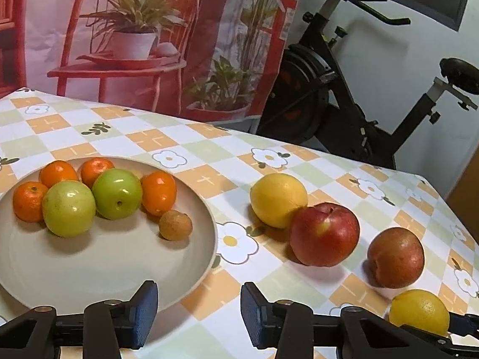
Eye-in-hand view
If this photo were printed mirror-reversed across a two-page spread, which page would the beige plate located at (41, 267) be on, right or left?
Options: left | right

right

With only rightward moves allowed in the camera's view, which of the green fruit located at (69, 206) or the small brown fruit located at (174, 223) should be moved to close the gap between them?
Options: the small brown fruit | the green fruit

the green fruit

